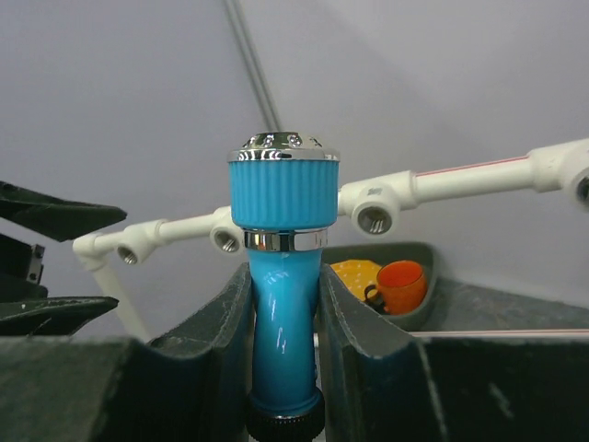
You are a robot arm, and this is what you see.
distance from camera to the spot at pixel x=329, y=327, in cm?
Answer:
Somewhere near 9.2 centimeters.
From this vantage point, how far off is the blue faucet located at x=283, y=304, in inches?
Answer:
Roughly 4.3 inches from the viewpoint.
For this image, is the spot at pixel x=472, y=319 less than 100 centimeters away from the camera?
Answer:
Yes.
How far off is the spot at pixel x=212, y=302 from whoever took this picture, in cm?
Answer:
About 10.4 centimeters from the camera.
